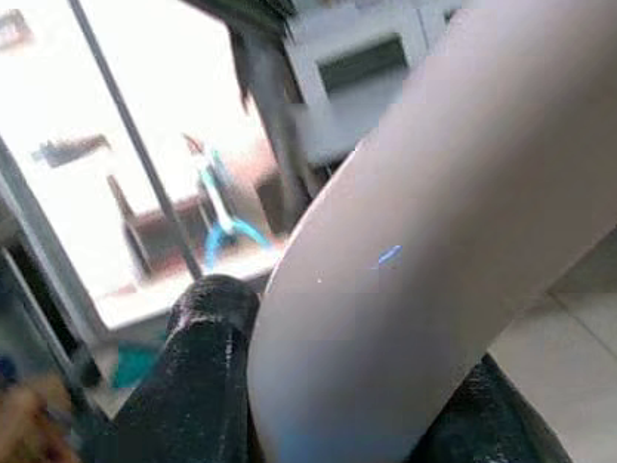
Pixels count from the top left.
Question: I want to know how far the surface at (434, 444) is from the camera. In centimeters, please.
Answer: 5.9 centimeters

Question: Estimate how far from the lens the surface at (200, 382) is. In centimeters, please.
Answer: 5.9 centimeters

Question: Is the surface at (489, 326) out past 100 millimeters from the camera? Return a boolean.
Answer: false

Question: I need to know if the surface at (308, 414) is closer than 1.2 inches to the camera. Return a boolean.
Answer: false

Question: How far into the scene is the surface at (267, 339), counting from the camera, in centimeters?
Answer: 6.1 centimeters

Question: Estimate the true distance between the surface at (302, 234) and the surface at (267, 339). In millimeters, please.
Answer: 11 millimeters

